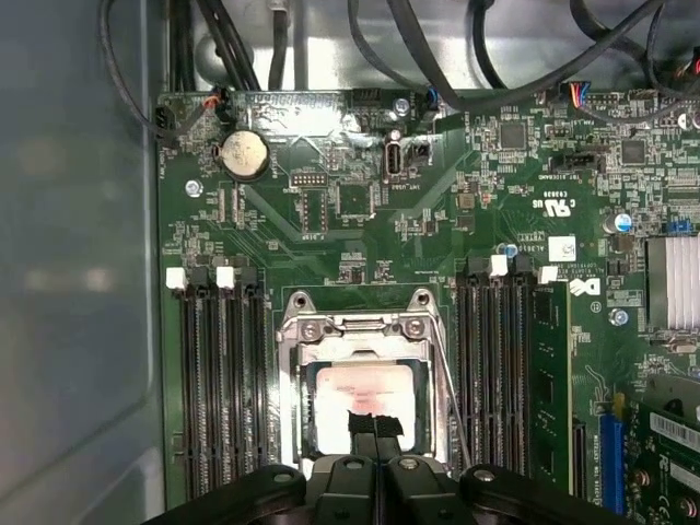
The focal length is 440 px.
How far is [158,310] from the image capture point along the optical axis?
19.4cm

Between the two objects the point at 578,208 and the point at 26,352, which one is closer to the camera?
the point at 26,352

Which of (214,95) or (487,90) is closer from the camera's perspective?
(214,95)

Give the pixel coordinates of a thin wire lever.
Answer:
[450, 383]

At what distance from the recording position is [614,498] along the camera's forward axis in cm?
19.8

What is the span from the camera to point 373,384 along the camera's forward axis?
193 millimetres

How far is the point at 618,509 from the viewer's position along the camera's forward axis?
0.645ft

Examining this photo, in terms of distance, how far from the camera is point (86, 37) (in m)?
0.147

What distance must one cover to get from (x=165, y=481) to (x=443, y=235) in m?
0.171

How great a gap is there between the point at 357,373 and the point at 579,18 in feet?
0.621

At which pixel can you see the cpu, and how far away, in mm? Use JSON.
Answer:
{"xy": [356, 385], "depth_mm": 192}

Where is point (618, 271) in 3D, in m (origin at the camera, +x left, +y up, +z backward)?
(-0.128, -0.001, -0.204)

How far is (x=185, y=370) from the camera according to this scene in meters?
0.194

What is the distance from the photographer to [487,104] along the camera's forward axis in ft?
0.631

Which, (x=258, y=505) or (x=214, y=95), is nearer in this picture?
(x=258, y=505)

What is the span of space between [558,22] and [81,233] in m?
0.238

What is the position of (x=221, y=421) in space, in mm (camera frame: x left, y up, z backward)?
(58, -69, -196)

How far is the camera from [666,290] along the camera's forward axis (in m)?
0.193
